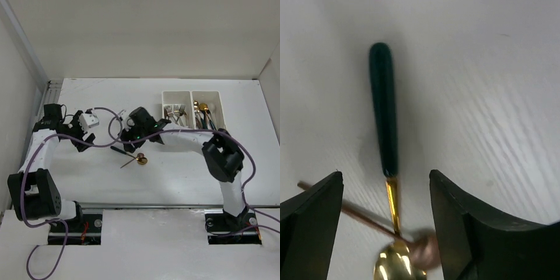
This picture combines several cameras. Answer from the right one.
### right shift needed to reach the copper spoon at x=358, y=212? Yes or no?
no

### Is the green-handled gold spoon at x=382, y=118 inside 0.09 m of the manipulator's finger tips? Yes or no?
yes

